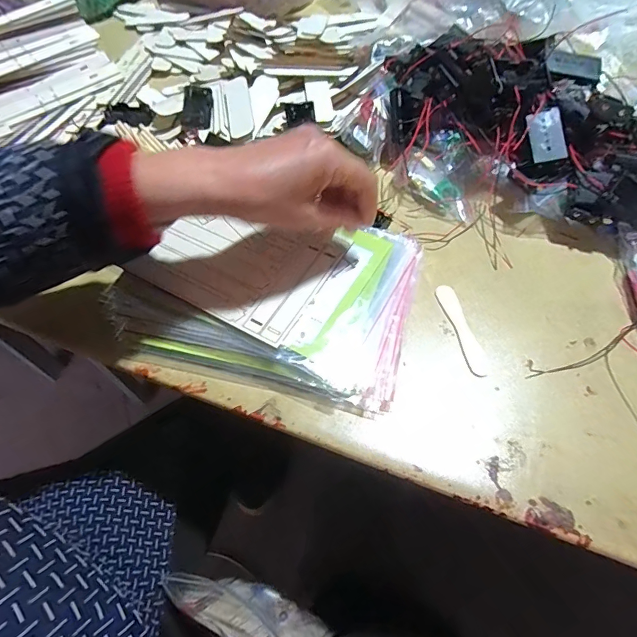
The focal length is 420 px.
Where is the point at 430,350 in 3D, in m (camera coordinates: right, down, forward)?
(0.096, 0.027, 0.355)

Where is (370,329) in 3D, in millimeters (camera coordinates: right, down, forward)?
(42, 9, 342)

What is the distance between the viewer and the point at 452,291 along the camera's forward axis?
0.388 meters

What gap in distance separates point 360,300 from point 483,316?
11.5 cm

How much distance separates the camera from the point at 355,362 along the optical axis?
1.069 ft

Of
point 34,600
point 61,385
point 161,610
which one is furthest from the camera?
point 61,385

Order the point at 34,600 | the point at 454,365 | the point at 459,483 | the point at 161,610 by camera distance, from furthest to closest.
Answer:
the point at 161,610, the point at 454,365, the point at 459,483, the point at 34,600

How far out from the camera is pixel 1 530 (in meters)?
0.197

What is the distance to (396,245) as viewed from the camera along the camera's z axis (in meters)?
0.386

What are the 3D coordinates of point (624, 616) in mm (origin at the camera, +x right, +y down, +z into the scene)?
(728, 709, 994)

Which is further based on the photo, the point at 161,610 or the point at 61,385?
the point at 61,385

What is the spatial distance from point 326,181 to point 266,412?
0.593 ft

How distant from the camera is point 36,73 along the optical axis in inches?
20.88

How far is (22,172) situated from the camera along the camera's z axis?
25.2 cm

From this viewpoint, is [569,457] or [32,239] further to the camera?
[569,457]

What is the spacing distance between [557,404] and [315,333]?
0.651 feet

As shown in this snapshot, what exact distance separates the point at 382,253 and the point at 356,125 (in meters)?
0.179

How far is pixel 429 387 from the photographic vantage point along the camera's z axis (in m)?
0.340

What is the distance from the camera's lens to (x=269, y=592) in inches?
19.64

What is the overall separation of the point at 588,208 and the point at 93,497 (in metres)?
0.577

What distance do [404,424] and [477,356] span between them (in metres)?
0.089

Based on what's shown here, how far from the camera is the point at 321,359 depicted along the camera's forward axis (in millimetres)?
323

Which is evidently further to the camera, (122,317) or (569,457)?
(122,317)
